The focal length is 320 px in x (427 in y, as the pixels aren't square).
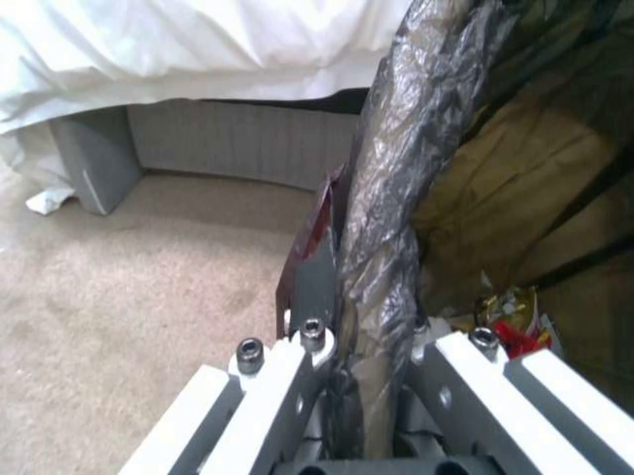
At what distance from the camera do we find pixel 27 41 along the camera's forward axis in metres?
0.45

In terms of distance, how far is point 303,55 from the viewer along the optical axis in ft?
1.34

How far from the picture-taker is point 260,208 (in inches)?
26.82

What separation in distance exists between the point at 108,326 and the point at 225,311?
17.8 cm

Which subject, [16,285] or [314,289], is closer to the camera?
[314,289]

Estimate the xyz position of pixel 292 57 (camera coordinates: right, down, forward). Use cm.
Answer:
(-3.1, -17.8, 41.4)

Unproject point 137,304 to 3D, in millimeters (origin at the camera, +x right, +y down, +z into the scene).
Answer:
(-293, 78, 523)

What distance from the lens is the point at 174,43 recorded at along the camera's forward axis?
1.418 ft

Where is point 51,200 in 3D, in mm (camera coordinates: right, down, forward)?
(-551, -63, 662)

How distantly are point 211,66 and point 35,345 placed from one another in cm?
40.5

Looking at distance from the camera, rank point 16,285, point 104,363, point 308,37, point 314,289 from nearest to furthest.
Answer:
point 314,289 → point 308,37 → point 104,363 → point 16,285

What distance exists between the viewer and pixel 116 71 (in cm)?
47.3

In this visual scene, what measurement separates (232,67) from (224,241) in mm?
258

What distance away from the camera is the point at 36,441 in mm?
392

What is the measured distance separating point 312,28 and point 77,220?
56.9 centimetres

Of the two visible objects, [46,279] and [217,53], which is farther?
[46,279]

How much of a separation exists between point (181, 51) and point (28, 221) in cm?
47.5

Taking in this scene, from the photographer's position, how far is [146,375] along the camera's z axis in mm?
450

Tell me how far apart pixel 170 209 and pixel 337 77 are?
0.43 metres

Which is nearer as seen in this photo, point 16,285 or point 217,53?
point 217,53

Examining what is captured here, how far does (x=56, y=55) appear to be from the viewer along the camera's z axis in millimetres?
459

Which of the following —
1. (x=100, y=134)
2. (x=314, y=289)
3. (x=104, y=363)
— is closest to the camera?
(x=314, y=289)

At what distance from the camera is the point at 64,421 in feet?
1.34
